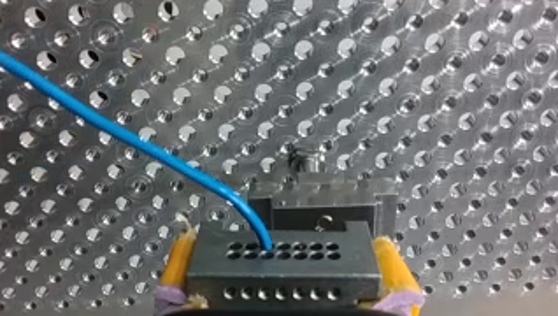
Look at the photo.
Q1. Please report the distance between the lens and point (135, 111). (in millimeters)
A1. 261 mm

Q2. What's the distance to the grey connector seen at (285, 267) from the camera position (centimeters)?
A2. 11.2 cm

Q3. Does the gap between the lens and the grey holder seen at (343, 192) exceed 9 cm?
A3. Yep

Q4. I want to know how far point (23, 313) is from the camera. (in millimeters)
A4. 322 mm

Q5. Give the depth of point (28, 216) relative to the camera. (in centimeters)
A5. 29.0 cm

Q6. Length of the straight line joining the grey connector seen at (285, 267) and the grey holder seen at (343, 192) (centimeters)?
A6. 4.5 cm

